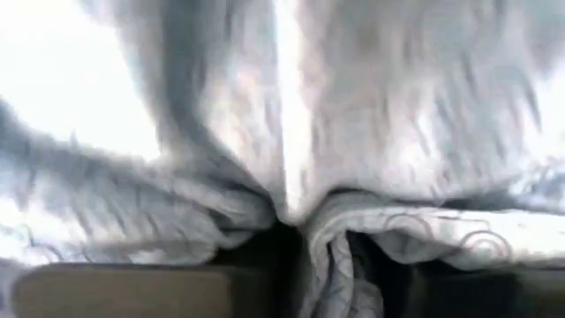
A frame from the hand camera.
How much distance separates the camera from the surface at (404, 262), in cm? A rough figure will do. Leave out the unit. 6
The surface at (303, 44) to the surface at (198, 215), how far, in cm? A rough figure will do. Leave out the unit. 5
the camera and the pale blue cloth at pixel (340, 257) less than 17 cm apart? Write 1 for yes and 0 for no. 1
